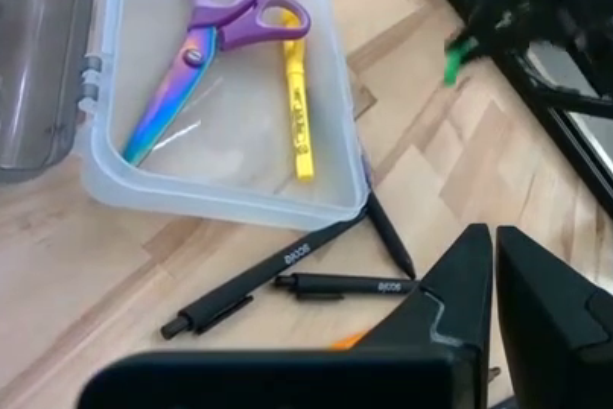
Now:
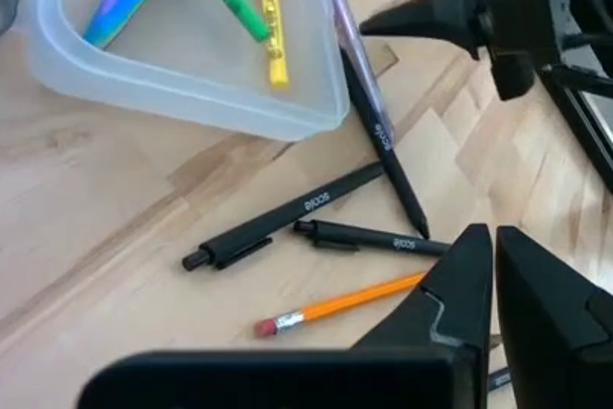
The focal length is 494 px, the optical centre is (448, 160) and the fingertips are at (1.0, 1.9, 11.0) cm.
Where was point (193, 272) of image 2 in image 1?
[172, 339]
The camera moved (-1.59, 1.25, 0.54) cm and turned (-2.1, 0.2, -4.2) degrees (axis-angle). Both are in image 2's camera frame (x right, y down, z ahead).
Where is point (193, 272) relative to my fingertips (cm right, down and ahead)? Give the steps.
Same point in image 1: (172, 339)
Lens distortion: small
Without the rotation = (172, 339) rotated by (2.1, -0.2, 4.2) degrees = (161, 299)
Parallax in x = 161 - 193 = -32 px
Pixels from centre = 161 - 448 = -287 px
Depth = (focal length · move right - pixels from centre · move ahead) / parallax = (494 · (-1.59) - (-287) · 0.54) / (-32) = (-785.46 - (-154.98)) / (-32) = -630.48 / (-32) = 19.7 cm
Right of the camera = (x - centre x) · depth / focal length = (193 - 448) · 19.7 / 494 = -10.2 cm
Down from the camera = (y - centre y) · depth / focal length = (272 - 160) · 19.7 / 494 = 4.5 cm
Offset = (right, down, depth) - fingertips = (-10.2, 4.5, 19.7) - (1.0, 1.9, 11.0) = (-11.2, 2.6, 8.7) cm
Between the fingers? no
